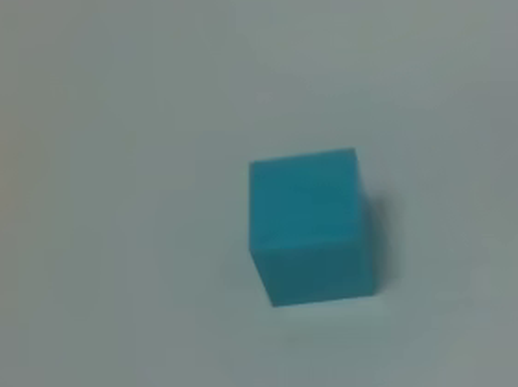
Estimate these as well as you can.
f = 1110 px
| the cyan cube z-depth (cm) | 38.6 |
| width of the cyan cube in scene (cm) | 4.3 |
